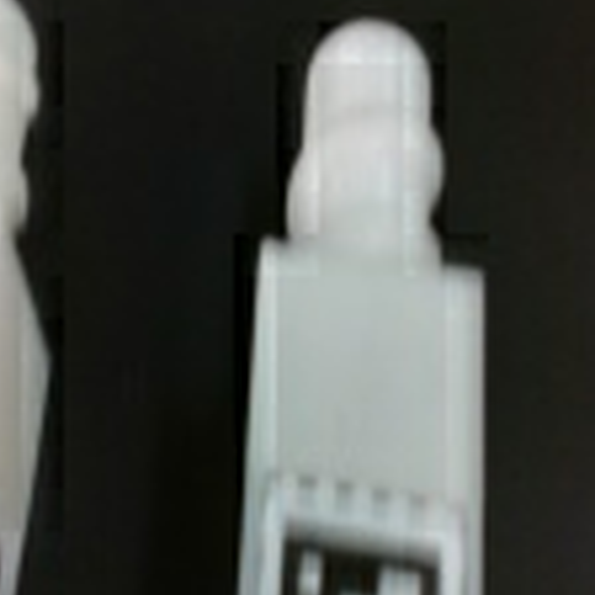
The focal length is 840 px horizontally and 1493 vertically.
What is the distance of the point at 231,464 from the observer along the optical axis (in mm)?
140

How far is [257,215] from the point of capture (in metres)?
0.152

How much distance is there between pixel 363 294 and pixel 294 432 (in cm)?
1.5

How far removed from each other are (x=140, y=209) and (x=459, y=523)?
0.070 metres

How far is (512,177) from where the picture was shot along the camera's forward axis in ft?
0.512

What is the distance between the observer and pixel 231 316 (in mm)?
147

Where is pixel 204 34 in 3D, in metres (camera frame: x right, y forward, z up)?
(-0.018, 0.161, 0.028)

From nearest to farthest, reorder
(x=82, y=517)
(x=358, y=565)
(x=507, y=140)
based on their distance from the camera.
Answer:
(x=358, y=565)
(x=82, y=517)
(x=507, y=140)

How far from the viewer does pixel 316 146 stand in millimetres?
127

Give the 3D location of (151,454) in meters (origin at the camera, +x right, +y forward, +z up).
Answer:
(-0.025, 0.140, -0.015)

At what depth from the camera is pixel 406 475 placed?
108 millimetres

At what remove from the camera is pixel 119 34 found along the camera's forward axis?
0.524 ft

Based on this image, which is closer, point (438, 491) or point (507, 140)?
point (438, 491)

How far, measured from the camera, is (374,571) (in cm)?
10.5

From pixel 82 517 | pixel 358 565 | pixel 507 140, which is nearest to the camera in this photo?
pixel 358 565

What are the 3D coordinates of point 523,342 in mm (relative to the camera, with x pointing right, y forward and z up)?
(39, 148, -5)

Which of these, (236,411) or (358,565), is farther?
(236,411)

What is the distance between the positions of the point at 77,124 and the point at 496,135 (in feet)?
0.253

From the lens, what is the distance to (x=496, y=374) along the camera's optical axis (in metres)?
0.146

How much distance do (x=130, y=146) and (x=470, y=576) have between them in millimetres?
80

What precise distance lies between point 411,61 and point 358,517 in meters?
0.045
